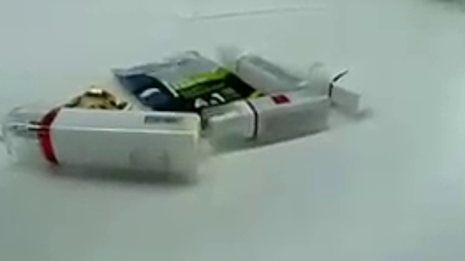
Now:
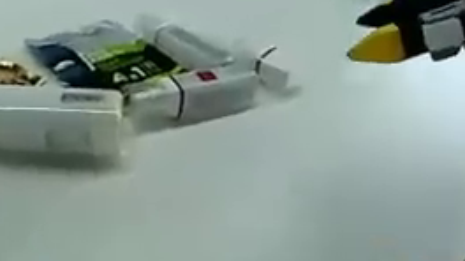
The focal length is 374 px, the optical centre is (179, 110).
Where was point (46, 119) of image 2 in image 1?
[130, 139]
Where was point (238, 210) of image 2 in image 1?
[304, 224]
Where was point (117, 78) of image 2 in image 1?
[198, 103]
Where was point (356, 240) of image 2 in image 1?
[416, 254]
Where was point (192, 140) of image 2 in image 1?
[266, 159]
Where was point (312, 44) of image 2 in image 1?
[387, 67]
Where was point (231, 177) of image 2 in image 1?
[300, 193]
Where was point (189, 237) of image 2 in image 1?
[255, 246]
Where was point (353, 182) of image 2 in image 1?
[418, 199]
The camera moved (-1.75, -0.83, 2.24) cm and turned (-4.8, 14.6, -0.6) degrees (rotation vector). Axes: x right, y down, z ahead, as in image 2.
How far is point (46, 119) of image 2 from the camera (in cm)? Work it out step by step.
In image 1: (130, 139)
Lens distortion: too large to triangulate
Depth by eye ≈ 24.2 cm
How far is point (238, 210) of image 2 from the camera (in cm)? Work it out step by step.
In image 1: (304, 224)
Lens distortion: too large to triangulate
Depth by eye ≈ 24.4 cm
